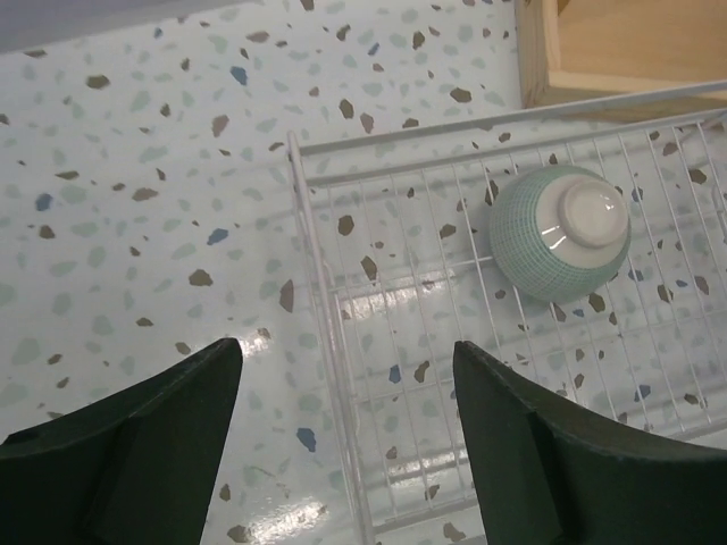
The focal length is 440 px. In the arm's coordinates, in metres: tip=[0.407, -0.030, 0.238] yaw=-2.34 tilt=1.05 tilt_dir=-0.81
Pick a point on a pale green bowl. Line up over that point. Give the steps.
Pale green bowl: pixel (524, 256)
Where the gripper would land: (336, 360)
Offset right in the image ≈ 0.136 m
Offset up in the image ≈ 0.076 m
Image right, in the arm's axes = (cos(yaw), sin(yaw)) = (cos(-2.34), sin(-2.34)) = (-0.696, -0.718)
Image up, in the arm's axes = (-sin(yaw), cos(yaw)) = (0.718, -0.696)
Move = offset right × image right + offset up × image up = 0.136 × (-0.696, -0.718) + 0.076 × (0.718, -0.696) = (-0.040, -0.151) m
New position = tip + move = (0.407, -0.030) + (-0.040, -0.151) = (0.367, -0.181) m
Distance to move = √((-0.040)² + (-0.151)²) = 0.156 m
Lined up to begin with (within 0.02 m)? 0.156 ≥ 0.02, so no
